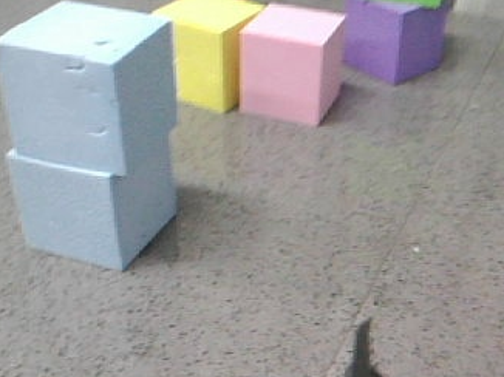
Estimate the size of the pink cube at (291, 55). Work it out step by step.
Actual span ≈ 8.4 cm
Endpoints: (286, 119), (295, 6)
Span in the image = √((295 - 286)² + (119 - 6)²) = 113 px
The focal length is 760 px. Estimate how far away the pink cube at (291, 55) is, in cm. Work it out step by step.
Distance from the camera = focal length · actual span / span in the image = 760 · 8.4 / 113 = 56.5 cm
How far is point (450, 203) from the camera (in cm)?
47.9
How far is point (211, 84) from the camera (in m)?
0.55
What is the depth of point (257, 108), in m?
0.56
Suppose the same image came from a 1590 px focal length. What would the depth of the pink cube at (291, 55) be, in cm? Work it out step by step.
Distance from the camera = focal length · actual span / span in the image = 1590 · 8.4 / 113 = 118.2 cm
